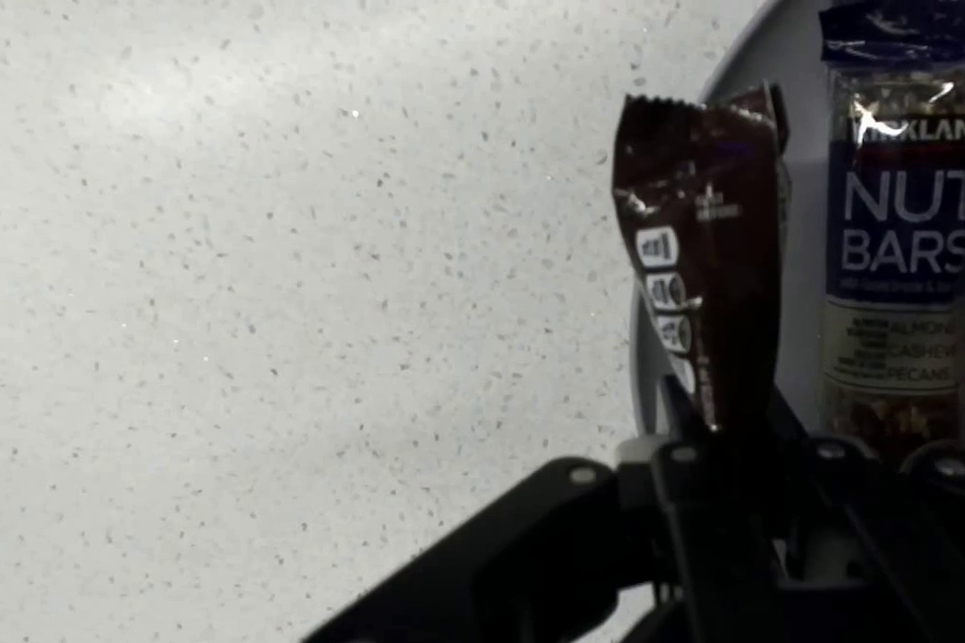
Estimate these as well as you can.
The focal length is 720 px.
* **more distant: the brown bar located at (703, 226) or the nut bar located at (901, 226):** nut bar
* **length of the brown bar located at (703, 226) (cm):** 5
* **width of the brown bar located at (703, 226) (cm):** 3
